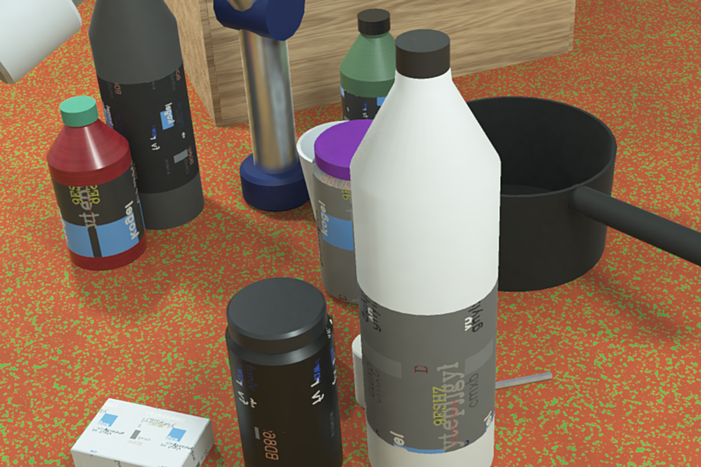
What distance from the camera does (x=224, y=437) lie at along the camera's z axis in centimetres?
80.4

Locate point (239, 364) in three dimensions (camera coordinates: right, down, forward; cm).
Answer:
(-6.9, 8.1, 69.2)

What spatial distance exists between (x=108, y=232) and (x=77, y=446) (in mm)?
244

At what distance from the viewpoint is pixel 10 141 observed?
3.900 feet

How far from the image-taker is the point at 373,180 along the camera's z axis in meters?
0.628

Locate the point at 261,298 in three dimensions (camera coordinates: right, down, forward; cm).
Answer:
(-5.6, 4.1, 70.3)

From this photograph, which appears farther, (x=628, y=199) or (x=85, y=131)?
(x=628, y=199)

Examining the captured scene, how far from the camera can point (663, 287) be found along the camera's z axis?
92.0 cm

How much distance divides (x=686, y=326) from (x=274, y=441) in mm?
357

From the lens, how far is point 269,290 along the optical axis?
71.0cm

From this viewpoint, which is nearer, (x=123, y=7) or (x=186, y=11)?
(x=123, y=7)

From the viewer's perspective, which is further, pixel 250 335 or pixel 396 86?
pixel 250 335

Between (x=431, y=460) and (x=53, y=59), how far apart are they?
83.3 centimetres

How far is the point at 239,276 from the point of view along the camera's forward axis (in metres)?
0.965

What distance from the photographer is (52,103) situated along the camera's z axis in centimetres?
125.7

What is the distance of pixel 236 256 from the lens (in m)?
0.991

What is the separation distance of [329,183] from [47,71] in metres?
0.603
